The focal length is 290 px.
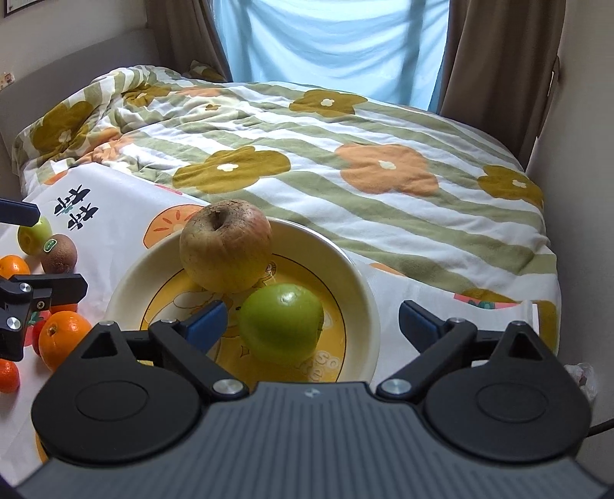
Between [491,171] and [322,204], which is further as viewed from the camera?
[491,171]

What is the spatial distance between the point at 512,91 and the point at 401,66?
1.831 ft

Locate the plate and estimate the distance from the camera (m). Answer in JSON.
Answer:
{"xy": [357, 280], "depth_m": 0.204}

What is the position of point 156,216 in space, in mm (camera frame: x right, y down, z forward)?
(-180, -24, 299)

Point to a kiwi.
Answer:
[60,253]

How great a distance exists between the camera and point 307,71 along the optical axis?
4.450ft

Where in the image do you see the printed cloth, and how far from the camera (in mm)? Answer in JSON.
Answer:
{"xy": [115, 215], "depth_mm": 299}

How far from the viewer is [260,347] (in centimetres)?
16.5

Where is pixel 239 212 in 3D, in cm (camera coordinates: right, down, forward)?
(-5.1, -1.7, 19.9)

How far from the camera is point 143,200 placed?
321 mm

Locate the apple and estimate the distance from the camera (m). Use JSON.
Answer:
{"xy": [226, 246], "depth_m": 0.184}

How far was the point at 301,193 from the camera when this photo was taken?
617mm

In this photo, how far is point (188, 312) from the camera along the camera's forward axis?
0.687 ft

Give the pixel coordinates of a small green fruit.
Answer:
[35, 238]

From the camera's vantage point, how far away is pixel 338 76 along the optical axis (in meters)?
1.32

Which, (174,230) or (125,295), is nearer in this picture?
(125,295)

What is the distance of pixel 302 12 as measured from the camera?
114.3 cm

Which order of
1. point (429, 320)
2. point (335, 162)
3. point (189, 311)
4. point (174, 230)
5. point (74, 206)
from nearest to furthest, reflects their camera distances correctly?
point (429, 320)
point (189, 311)
point (174, 230)
point (74, 206)
point (335, 162)

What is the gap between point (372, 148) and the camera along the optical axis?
78.1cm

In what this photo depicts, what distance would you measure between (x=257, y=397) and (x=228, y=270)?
14.1 centimetres

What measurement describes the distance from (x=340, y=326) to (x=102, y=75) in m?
1.65

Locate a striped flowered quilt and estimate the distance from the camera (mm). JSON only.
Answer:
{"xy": [345, 161], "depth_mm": 722}

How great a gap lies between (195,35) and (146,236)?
1675 millimetres
